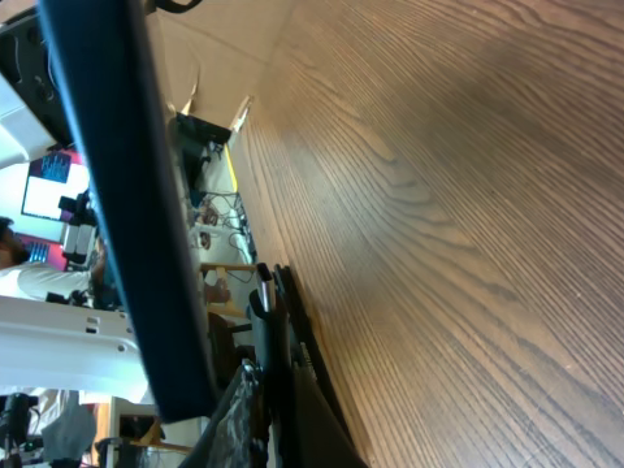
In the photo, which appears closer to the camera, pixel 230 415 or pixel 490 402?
pixel 230 415

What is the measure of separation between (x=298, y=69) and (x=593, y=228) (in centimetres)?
52.0

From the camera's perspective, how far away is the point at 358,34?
0.534 metres

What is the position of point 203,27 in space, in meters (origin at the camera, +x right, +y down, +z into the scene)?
(-0.205, -0.388, 0.779)

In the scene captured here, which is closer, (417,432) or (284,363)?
(284,363)

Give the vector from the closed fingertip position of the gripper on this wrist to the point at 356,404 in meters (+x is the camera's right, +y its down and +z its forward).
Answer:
(0.047, 0.126, 0.304)

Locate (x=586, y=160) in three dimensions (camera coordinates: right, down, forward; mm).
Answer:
(170, -46, 270)

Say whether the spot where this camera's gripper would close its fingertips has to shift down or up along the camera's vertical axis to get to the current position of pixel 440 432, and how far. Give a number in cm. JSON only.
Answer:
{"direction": "down", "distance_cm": 11.2}

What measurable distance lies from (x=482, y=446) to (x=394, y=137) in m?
0.282

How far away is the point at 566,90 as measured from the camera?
0.291m

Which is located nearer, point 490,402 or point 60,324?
point 490,402

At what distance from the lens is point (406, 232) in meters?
0.390

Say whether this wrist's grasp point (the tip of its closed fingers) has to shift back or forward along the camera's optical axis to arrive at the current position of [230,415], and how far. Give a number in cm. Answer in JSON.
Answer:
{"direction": "back", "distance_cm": 2.7}

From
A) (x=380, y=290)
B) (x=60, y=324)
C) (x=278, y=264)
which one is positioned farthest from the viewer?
(x=278, y=264)

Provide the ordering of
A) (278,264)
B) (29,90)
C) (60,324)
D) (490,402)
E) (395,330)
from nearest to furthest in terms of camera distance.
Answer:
(29,90) < (490,402) < (60,324) < (395,330) < (278,264)

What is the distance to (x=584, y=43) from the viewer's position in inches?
11.29

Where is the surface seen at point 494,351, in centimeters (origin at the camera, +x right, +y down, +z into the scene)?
(12.4, 8.0, 29.5)

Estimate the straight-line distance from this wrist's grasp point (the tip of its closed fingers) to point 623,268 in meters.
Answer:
0.231

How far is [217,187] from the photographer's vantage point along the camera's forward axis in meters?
3.600

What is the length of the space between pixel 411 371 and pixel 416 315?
4.6 centimetres

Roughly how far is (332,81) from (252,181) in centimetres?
24.4

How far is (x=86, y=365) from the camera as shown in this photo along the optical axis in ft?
1.017

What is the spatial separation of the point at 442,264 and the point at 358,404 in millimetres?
157

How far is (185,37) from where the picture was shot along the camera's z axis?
2.576 ft

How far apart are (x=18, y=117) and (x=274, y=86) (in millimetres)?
583

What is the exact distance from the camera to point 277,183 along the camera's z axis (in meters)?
0.643

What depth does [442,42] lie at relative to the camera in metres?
0.400
